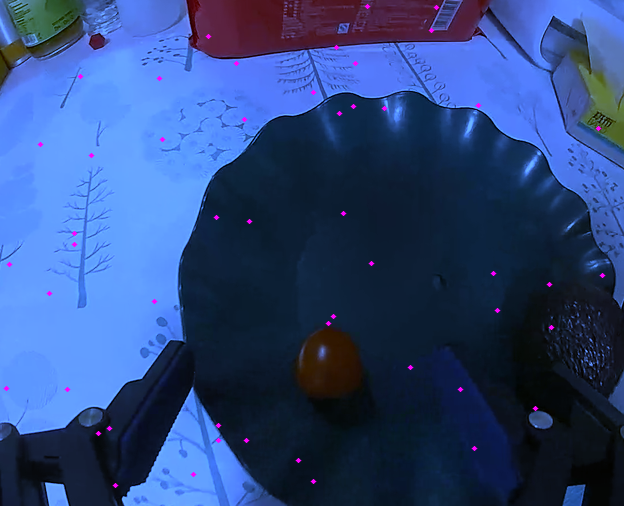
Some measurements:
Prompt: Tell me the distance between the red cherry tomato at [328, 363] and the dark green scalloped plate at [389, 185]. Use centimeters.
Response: About 10.9 centimetres

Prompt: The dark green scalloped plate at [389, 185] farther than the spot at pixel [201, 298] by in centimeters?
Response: About 5.1 centimetres

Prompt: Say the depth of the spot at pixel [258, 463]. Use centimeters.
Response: About 11.6 centimetres

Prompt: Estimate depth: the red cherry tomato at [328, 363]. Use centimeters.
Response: About 13.2 centimetres

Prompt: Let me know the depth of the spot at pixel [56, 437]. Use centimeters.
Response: About 6.1 centimetres

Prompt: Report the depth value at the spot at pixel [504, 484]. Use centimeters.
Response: About 5.8 centimetres

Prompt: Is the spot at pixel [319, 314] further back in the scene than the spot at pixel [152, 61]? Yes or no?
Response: No

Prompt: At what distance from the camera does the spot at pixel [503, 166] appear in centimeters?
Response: About 19.8 centimetres

